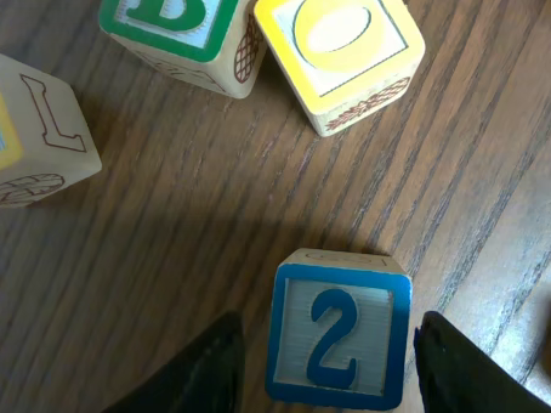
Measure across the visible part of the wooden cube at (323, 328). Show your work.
Real span ≈ 2.9 cm
Endpoints: (271, 323), (406, 336)
Apparent span = √((406 - 271)² + (336 - 323)²) = 136 px
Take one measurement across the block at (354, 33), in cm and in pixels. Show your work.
Real span ≈ 3.0 cm
Endpoints: (284, 72), (404, 6)
Apparent span = √((404 - 284)² + (72 - 6)²) = 137 px
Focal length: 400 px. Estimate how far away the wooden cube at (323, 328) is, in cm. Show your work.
Distance = focal length × real span / apparent span = 400 × 2.9 / 136 = 8.5 cm
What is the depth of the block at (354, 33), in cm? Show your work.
Distance = focal length × real span / apparent span = 400 × 3.0 / 137 = 8.8 cm
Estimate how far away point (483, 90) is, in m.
0.11
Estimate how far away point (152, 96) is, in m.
0.12
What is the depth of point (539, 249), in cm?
11.1
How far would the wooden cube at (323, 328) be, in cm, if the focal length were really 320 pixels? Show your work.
Distance = focal length × real span / apparent span = 320 × 2.9 / 136 = 6.8 cm
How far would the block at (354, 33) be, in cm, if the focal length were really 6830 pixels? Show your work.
Distance = focal length × real span / apparent span = 6830 × 3.0 / 137 = 149.6 cm
